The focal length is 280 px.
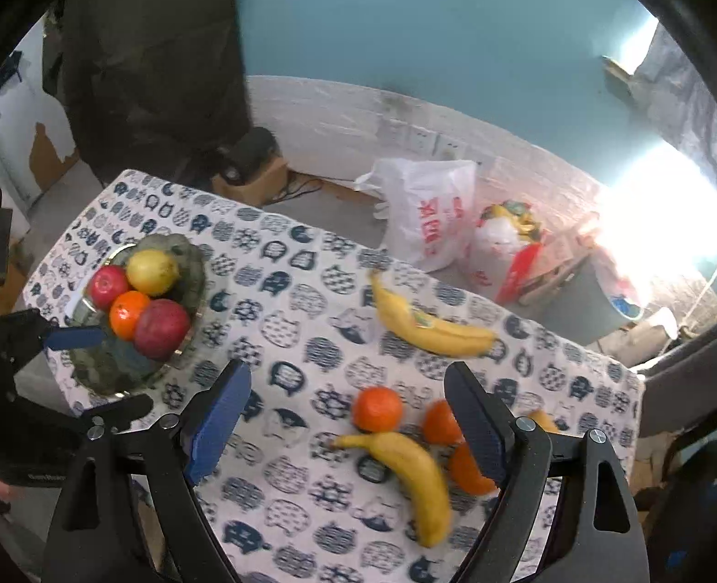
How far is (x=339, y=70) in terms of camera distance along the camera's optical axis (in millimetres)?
617

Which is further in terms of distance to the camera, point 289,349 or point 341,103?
point 341,103

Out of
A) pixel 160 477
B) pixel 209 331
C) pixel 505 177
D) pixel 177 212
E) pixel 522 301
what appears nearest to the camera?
pixel 160 477

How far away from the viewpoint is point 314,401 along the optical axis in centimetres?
27.3

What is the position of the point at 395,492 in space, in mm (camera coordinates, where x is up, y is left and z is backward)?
(-205, -40, -235)

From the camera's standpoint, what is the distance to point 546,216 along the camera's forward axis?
680 mm

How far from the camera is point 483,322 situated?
12.66 inches

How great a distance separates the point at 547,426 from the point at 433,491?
13.6 cm

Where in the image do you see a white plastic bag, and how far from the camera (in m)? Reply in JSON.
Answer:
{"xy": [428, 214], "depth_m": 0.690}

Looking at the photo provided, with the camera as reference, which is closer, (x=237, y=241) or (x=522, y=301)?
(x=237, y=241)

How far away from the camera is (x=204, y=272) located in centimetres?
29.5

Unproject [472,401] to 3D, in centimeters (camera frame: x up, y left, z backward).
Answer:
(-3.8, -4.0, -8.7)

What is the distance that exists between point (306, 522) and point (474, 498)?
18.0 centimetres

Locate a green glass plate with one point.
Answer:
(194, 265)

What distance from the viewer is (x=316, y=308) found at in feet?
1.04

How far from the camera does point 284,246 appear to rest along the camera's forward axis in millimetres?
361

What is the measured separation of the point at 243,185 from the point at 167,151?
289 mm

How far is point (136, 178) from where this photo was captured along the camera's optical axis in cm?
45.3

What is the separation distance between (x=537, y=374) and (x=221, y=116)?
3.486ft
